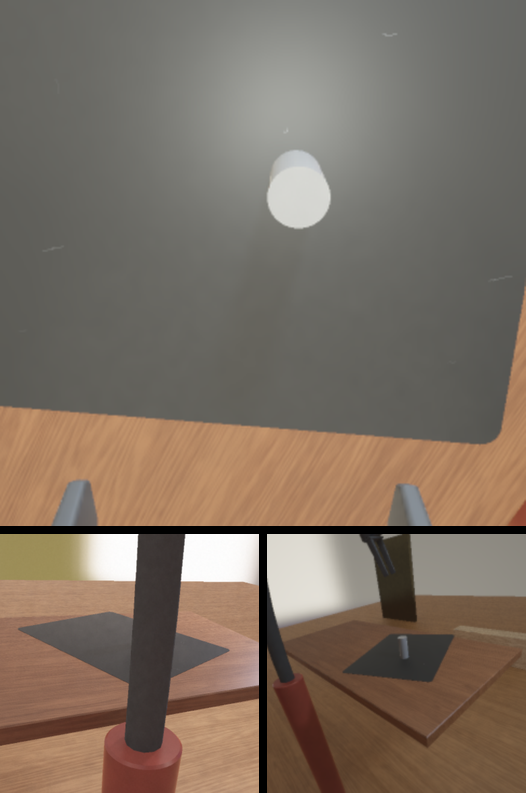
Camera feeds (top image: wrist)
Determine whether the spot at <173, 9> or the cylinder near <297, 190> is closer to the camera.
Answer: cylinder near <297, 190>
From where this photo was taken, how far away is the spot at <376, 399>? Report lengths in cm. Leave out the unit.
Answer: 41.3
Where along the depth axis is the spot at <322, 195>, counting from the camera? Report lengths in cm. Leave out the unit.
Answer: 30.0
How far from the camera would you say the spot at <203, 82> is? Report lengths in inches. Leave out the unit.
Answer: 14.1
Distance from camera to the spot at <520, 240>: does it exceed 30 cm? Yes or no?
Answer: Yes
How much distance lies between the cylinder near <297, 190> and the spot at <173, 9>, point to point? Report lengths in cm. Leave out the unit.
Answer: 14.0
